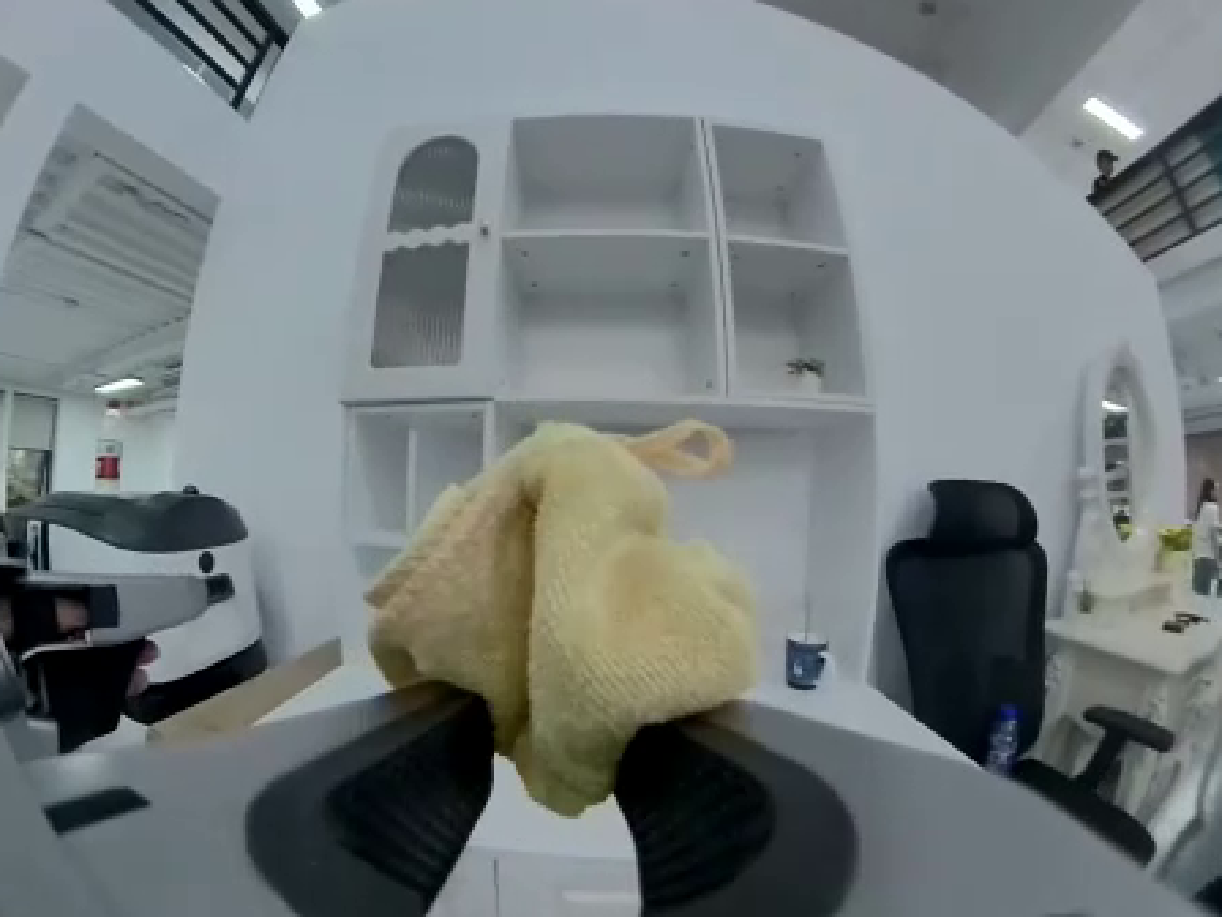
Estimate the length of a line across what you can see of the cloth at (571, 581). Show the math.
Physical span ≈ 6.9 cm
Edges: (487, 468), (673, 718)
Span in the image = sqrt((673 - 487)^2 + (718 - 468)^2) = 312 px
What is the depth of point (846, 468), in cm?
72.3
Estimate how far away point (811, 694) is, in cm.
61.9
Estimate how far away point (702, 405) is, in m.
0.681
